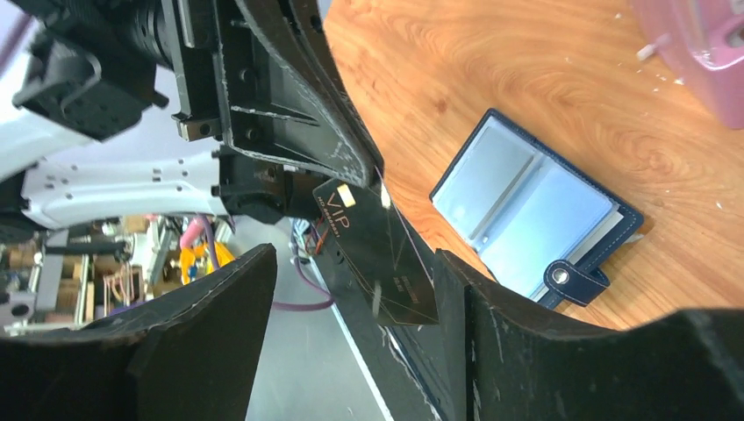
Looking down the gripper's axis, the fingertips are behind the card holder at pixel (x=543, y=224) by eight centimetres.
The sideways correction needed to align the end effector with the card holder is thirteen centimetres to the right.
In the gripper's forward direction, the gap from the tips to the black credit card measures three centimetres.
